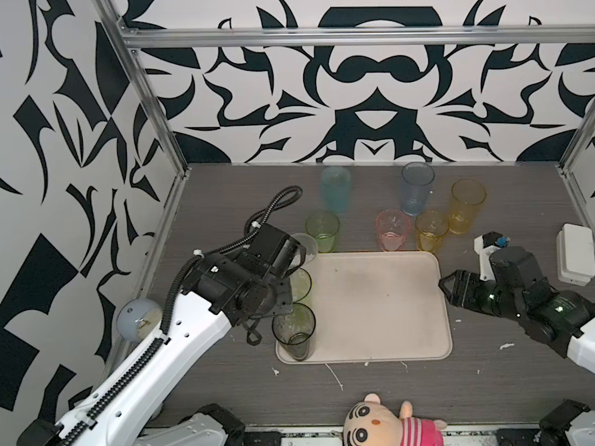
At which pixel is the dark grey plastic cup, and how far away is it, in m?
(294, 331), 0.875 m
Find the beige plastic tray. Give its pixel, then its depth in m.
(370, 308), 0.948 m
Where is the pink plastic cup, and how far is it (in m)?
(393, 227), 0.987 m
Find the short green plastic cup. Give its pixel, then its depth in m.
(323, 227), 1.046 m
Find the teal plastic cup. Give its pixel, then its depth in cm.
(335, 179), 110.1 cm
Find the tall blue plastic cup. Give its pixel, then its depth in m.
(417, 177), 1.030 m
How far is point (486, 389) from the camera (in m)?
0.84
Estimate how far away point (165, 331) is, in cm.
44.8
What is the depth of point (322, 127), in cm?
118.1
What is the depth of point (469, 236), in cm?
107.4
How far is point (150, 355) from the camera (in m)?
0.43
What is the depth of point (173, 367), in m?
0.44
